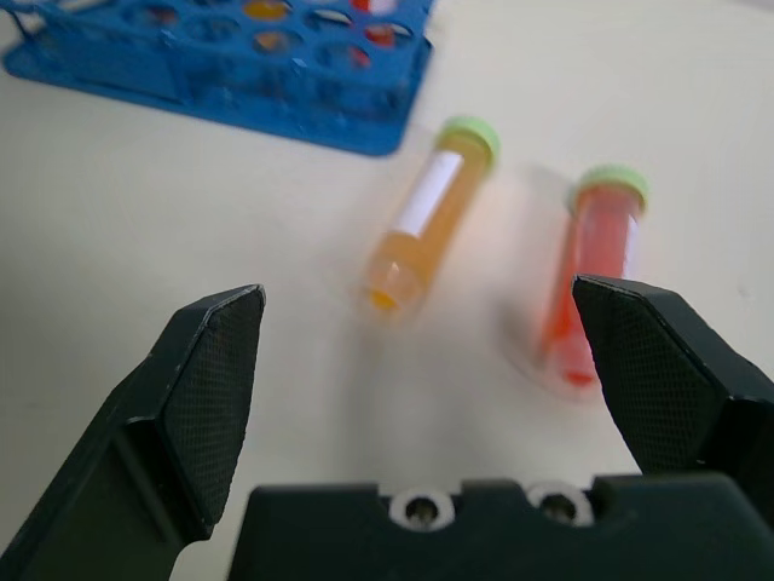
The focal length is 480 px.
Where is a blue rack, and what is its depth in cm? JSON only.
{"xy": [305, 75], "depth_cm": 23.9}
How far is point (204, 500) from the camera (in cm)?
6.9
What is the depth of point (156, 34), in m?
0.23
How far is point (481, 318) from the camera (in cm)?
20.2
